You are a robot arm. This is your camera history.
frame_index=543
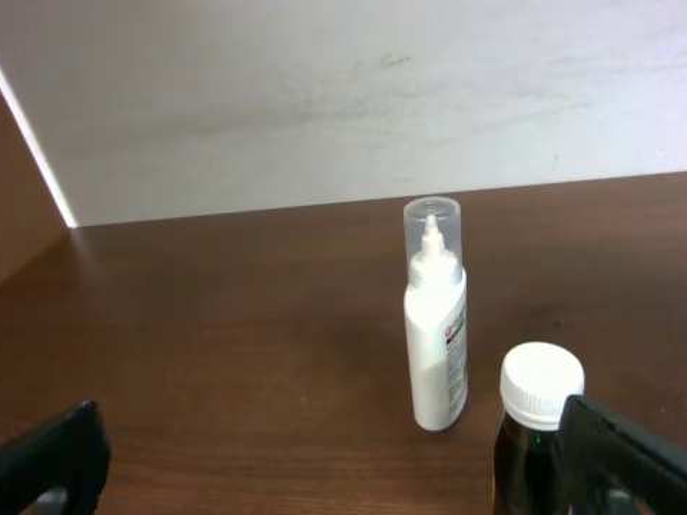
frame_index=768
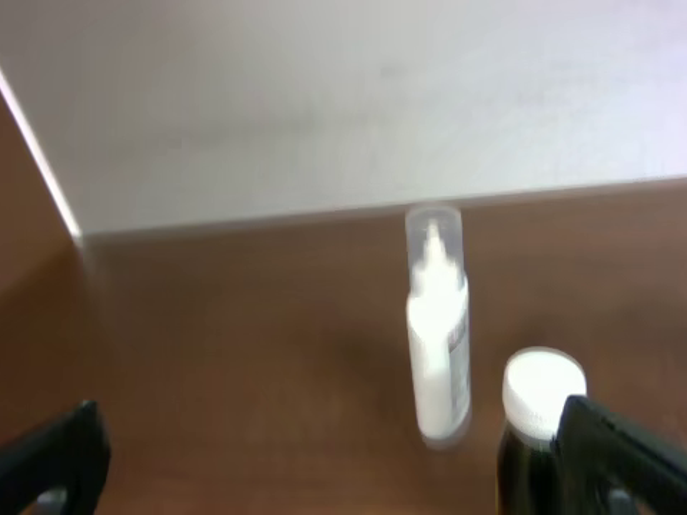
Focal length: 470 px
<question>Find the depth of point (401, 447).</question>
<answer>0.296 meters</answer>
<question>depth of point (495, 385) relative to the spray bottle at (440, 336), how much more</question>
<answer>0.080 meters</answer>
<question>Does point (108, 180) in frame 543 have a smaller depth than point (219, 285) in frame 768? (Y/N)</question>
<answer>N</answer>
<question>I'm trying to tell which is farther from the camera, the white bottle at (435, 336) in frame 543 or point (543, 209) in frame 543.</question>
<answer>point (543, 209) in frame 543</answer>
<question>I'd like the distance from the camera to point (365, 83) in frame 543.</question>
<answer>0.572 meters</answer>
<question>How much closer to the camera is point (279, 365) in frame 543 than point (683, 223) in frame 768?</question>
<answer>0.107 meters</answer>
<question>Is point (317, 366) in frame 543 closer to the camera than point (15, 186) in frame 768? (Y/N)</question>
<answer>Y</answer>
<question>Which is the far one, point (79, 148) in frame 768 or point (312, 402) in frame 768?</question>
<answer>point (79, 148) in frame 768</answer>
